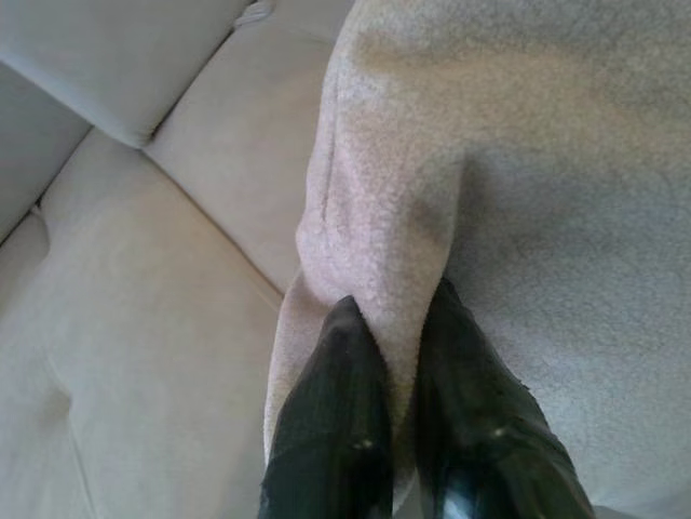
Question: what depth is the point at <214, 245> at
Use cm. Leave out the unit.
Answer: 53.3

Question: Out of the point at <25, 279> and the point at <588, 389>, which one is the farther away?
Answer: point at <25, 279>

Question: If I'm looking through this camera, how far away is the point at <384, 78>? Use cm. Leave out the unit.
Answer: 7.3

Question: Tell me whether the point at <558, 212> is closer to the camera than the point at <106, 295>.
Answer: Yep

Question: What is the depth value of the point at <254, 239>? Use cm. Leave out the unit.
Answer: 50.3

Question: Please give distance of the point at <384, 78> from the point at <558, 212>. Use cm. Leave out the unit.
Answer: 3.8

